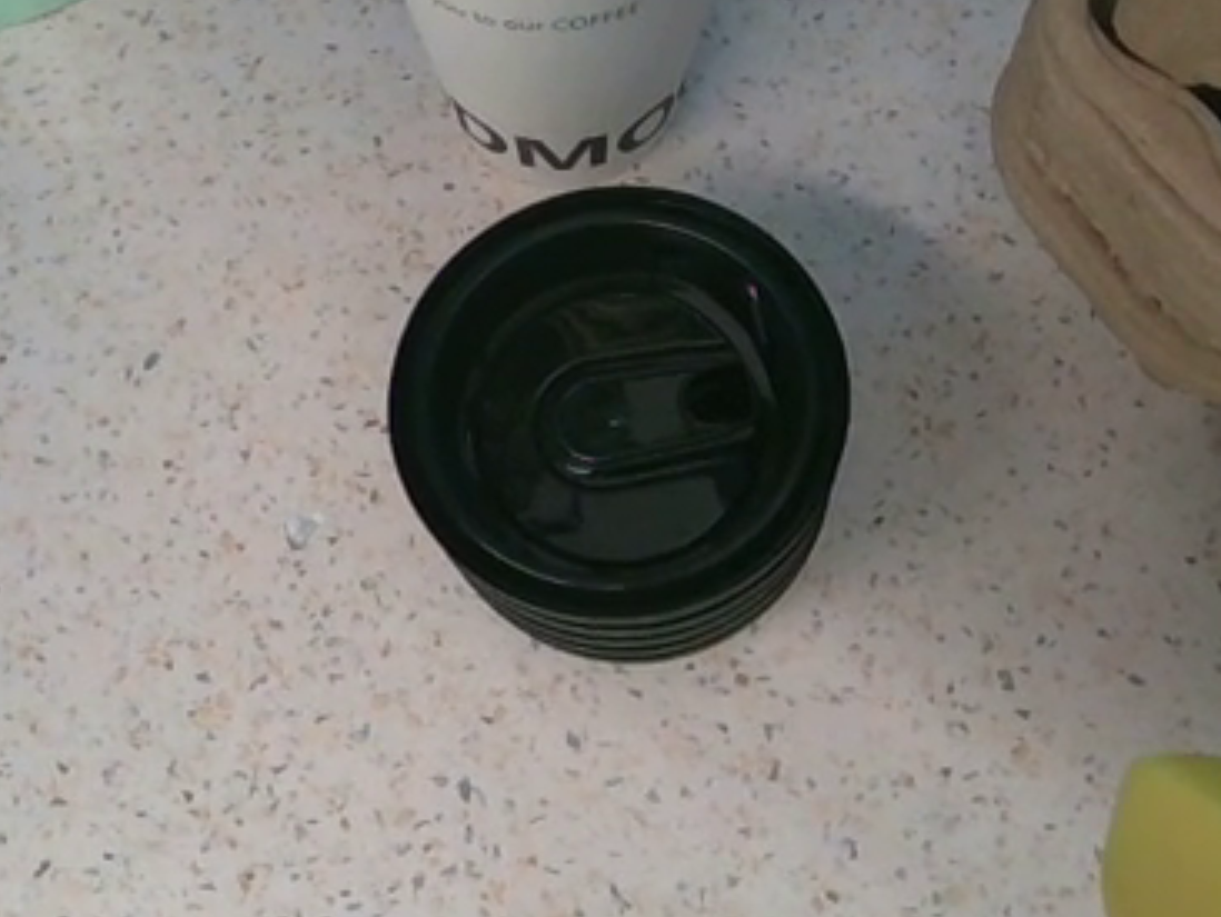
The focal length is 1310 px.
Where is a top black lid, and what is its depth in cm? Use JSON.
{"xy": [618, 371], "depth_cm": 27.8}
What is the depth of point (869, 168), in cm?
34.9
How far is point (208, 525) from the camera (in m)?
0.323
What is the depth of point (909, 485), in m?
0.313
